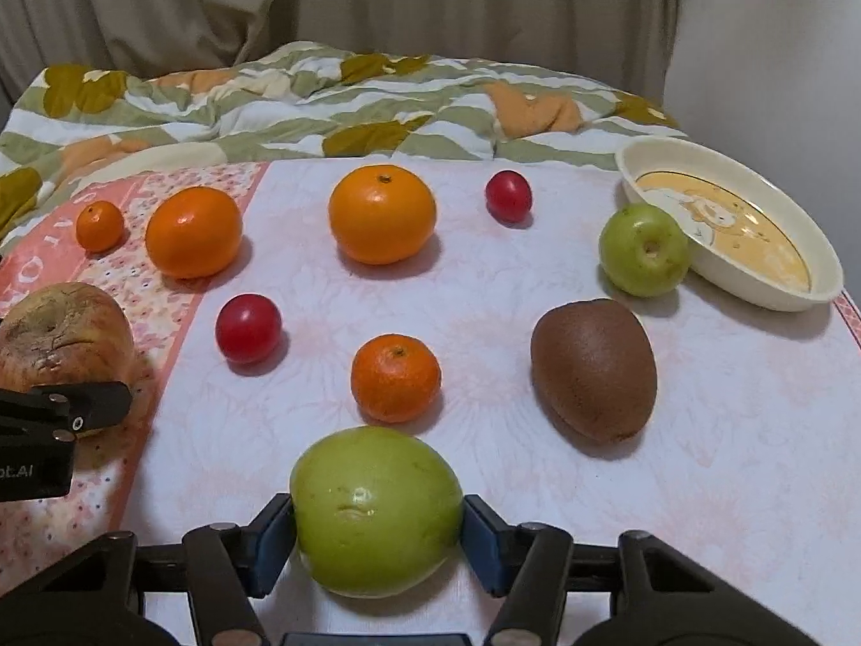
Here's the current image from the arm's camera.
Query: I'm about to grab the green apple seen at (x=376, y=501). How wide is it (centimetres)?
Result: roughly 5 cm
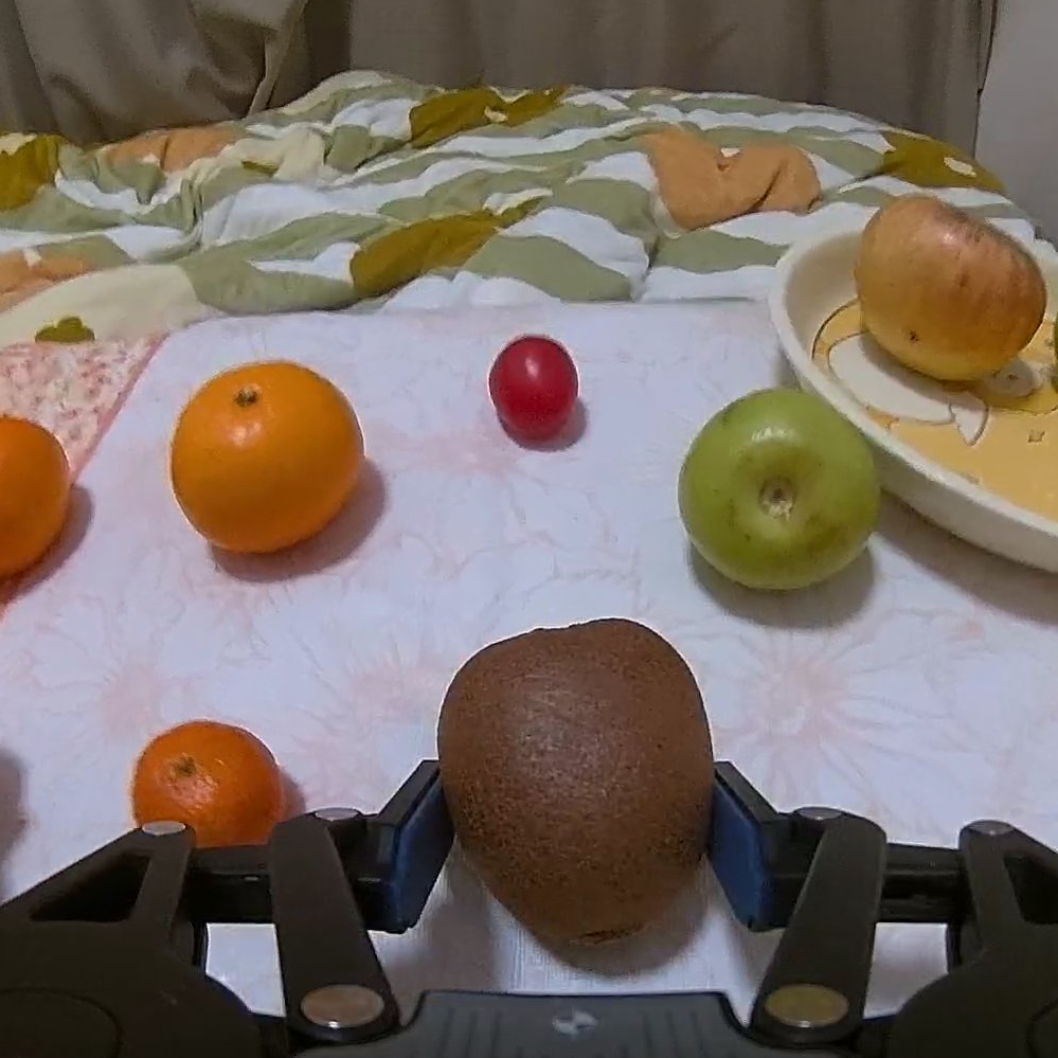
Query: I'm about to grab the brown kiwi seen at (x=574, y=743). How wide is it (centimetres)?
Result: roughly 4 cm
